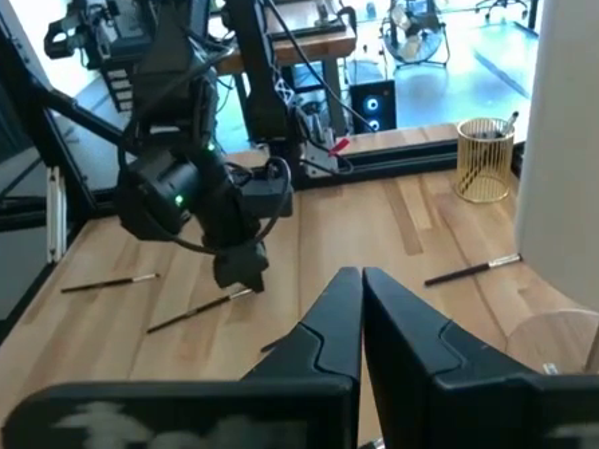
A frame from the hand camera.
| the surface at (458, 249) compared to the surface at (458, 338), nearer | the surface at (458, 338) |
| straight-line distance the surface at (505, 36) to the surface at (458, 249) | 442.7 cm |
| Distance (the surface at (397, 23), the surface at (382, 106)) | 201.3 cm |
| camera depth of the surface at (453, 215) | 62.0 cm |
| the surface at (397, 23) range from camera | 380.6 cm |
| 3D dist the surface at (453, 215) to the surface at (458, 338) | 58.8 cm |
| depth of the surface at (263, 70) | 61.7 cm |
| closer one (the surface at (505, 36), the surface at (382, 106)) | the surface at (382, 106) |
